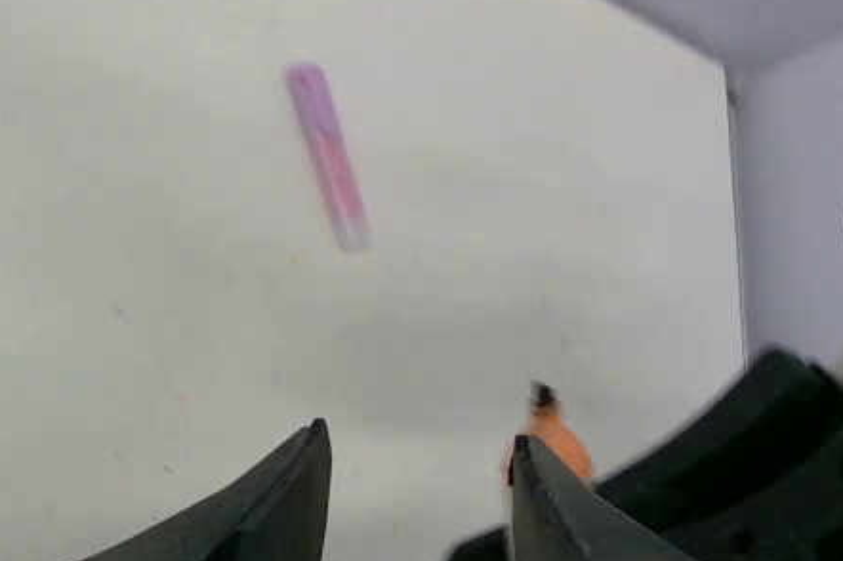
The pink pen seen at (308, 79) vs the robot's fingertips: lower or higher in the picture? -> higher
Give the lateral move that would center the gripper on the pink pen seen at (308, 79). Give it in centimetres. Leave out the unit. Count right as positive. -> -8.8
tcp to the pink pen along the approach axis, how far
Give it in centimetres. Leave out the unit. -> 34.8
